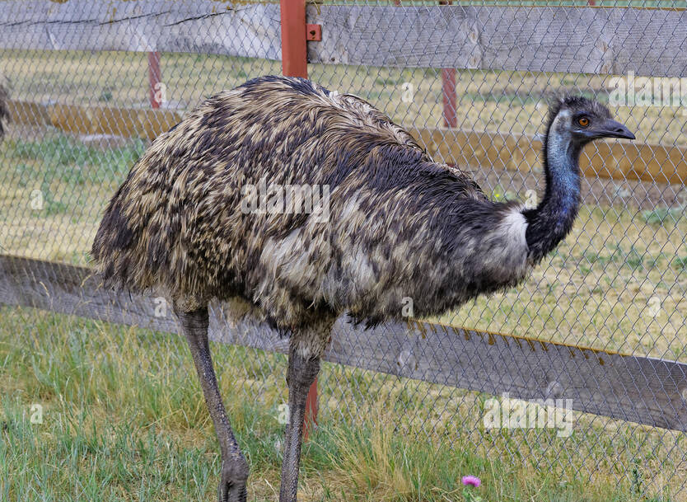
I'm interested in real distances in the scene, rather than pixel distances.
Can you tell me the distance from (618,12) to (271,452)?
86.4 inches

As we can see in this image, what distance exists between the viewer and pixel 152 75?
8.14 meters

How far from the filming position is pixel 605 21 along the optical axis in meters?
4.13

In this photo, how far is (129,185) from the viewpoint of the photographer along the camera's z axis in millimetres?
4283

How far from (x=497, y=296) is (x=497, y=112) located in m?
3.59

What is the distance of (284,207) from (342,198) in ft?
0.66

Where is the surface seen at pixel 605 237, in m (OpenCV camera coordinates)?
(1.72, -0.09, 7.70)

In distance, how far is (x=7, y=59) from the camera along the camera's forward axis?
51.1ft

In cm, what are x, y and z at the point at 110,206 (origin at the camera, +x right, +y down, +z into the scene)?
(-89, -17, 438)

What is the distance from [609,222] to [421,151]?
4238 millimetres

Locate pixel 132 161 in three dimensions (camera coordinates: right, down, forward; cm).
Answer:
(-162, -68, 879)

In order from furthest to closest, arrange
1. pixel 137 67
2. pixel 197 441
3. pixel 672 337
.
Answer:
pixel 137 67 > pixel 672 337 > pixel 197 441

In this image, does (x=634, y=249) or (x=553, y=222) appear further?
(x=634, y=249)

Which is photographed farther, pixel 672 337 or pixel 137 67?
pixel 137 67

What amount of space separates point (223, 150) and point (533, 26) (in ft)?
4.10

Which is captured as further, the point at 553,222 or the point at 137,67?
the point at 137,67

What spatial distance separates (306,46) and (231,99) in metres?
0.72

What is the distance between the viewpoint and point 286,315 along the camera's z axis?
379cm

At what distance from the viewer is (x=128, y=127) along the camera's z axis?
6.20 m

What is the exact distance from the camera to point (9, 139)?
34.9 feet

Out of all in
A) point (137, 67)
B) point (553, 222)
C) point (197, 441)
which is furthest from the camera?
point (137, 67)

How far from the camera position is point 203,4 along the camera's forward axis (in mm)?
5101

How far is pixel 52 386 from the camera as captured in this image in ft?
17.8
